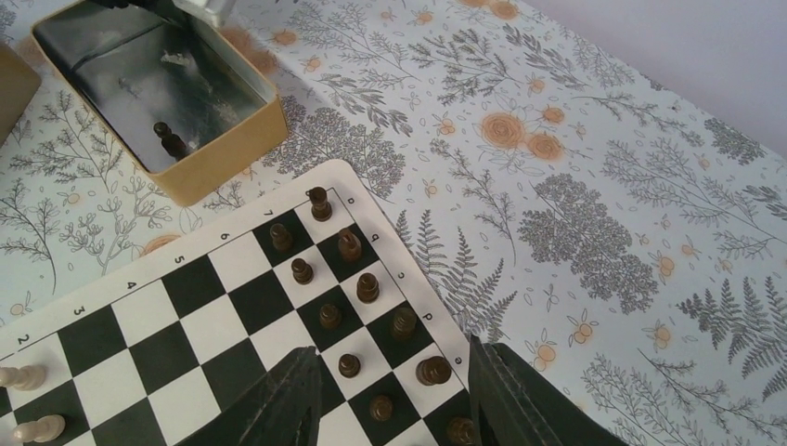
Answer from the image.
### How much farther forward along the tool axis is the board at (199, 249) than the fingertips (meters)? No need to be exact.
0.19 m.

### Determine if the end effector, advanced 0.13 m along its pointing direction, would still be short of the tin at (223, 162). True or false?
True.

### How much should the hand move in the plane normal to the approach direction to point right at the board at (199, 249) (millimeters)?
Left: 158 mm, then down: 76 mm.

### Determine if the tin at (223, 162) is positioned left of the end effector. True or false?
True.

